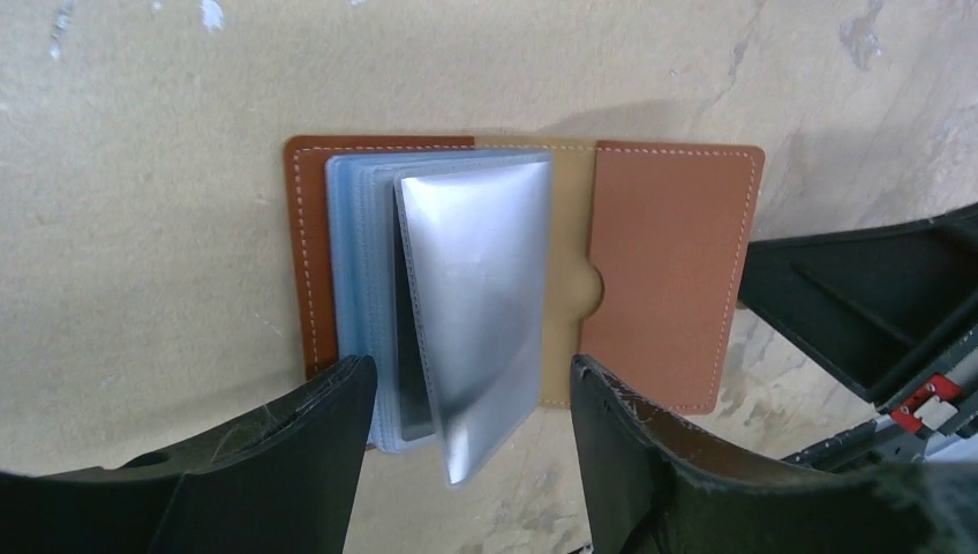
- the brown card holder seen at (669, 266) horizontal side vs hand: right
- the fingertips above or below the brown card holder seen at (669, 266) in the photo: below
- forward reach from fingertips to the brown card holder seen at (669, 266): 1.7 inches
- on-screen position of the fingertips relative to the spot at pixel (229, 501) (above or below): above
